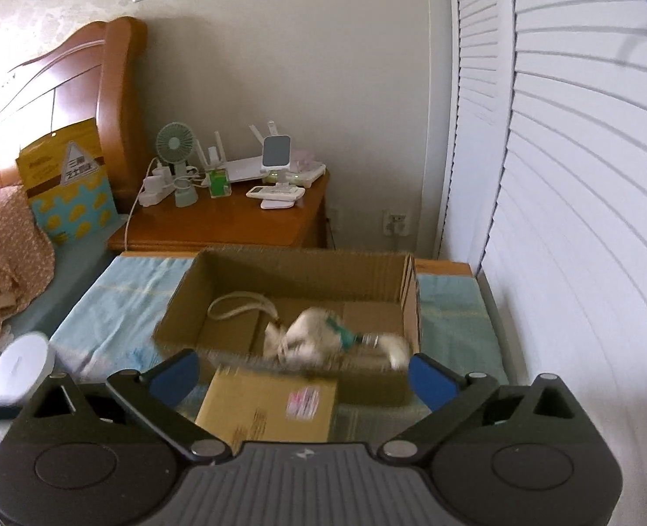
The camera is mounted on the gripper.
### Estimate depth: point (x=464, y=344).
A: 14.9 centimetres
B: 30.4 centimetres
B

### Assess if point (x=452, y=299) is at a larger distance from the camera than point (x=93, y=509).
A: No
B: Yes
B

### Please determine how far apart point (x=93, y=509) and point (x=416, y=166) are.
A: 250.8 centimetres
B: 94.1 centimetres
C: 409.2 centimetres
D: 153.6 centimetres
B

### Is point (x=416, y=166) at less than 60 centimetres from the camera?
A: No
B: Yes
A

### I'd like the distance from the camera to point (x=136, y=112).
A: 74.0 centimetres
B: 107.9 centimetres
A

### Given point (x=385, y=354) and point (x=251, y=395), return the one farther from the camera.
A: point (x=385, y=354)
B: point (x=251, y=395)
A

